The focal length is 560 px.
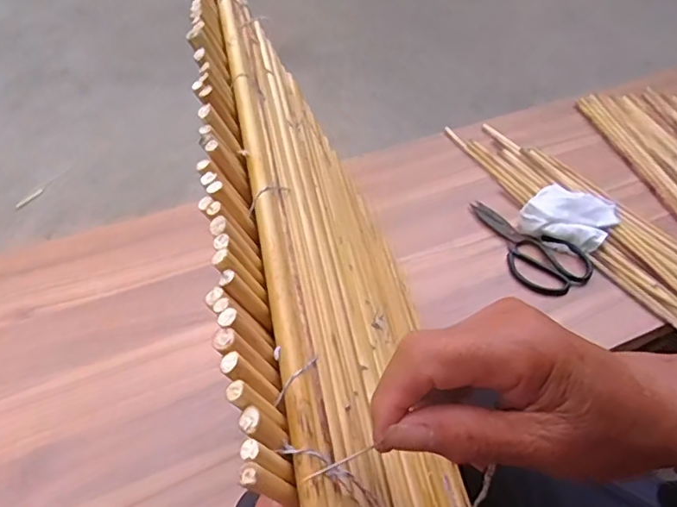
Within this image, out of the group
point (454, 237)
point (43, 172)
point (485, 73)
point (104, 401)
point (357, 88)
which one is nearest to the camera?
point (104, 401)

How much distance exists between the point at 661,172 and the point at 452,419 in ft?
2.64

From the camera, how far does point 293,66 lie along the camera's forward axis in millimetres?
1561

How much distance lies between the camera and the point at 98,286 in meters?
0.73

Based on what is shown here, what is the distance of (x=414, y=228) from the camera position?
84.8 centimetres

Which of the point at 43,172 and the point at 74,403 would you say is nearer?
the point at 74,403

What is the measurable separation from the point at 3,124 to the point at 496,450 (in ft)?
5.47

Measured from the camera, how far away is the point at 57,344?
66.8cm

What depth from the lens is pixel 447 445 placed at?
20.5 centimetres

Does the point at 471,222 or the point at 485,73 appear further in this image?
the point at 485,73

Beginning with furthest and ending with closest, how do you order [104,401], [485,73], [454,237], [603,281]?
[485,73]
[454,237]
[603,281]
[104,401]

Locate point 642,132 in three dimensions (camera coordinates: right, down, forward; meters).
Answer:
(0.488, -0.196, 0.938)

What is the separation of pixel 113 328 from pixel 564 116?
807mm

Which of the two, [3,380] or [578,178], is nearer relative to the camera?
[3,380]

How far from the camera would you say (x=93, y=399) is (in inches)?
24.27

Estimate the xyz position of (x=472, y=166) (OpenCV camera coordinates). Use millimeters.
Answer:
(215, -139, 917)

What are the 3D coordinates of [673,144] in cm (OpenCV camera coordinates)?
(52.1, -17.0, 90.8)

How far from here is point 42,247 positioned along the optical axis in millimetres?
802

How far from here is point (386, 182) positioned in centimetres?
88.4

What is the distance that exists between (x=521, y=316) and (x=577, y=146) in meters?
0.81

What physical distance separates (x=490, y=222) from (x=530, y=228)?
0.06 m

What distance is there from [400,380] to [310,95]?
1.36 metres

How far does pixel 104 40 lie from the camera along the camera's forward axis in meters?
1.71
